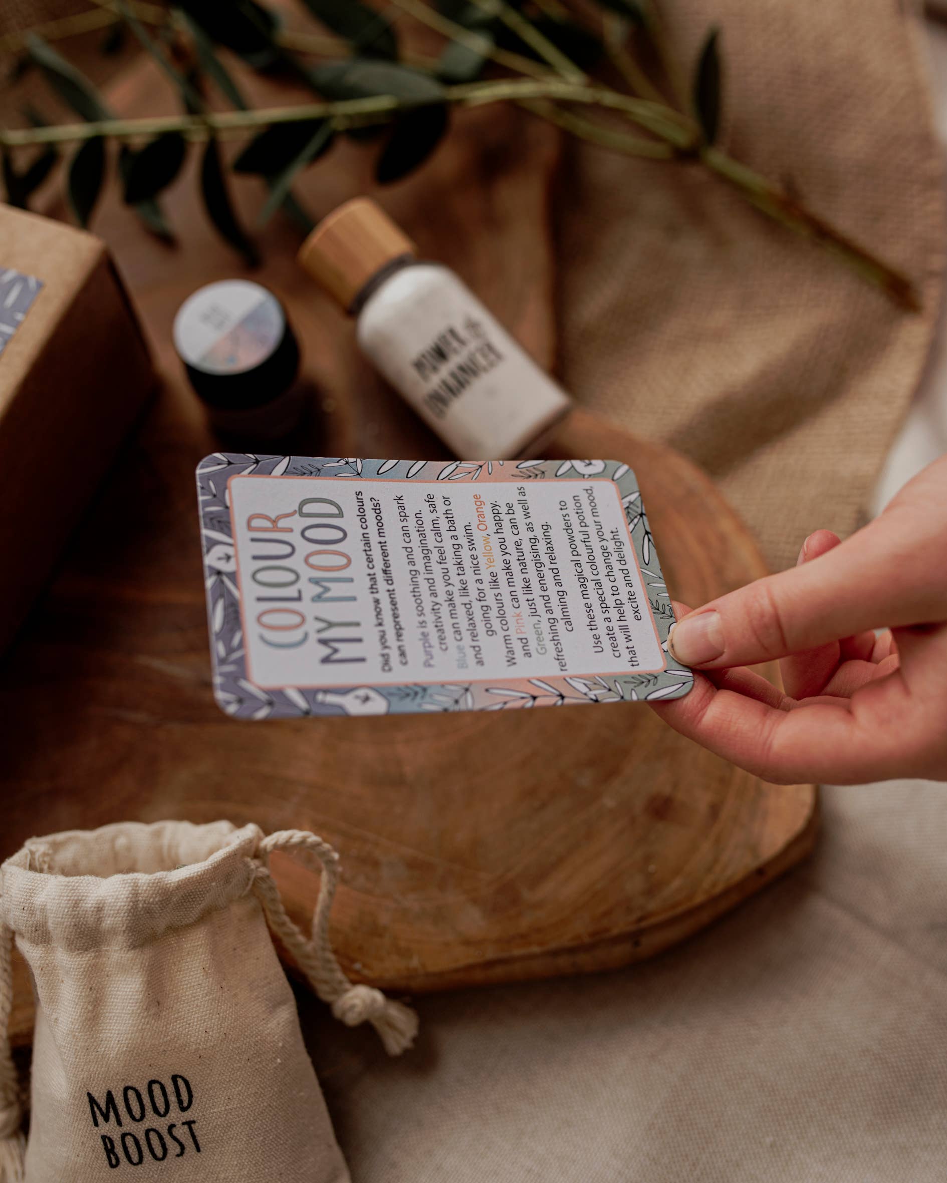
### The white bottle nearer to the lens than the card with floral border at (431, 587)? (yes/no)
No.

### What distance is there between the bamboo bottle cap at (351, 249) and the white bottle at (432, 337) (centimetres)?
2.9 cm.

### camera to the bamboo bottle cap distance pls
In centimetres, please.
29.6 cm.

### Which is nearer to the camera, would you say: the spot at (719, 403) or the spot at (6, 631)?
The spot at (6, 631).

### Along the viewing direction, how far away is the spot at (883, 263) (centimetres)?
35.3 cm.

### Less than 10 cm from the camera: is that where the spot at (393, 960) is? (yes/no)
No.

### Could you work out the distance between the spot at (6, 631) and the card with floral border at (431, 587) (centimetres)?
11.4 cm.

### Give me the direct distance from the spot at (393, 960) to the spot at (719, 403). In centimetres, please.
17.9 cm.

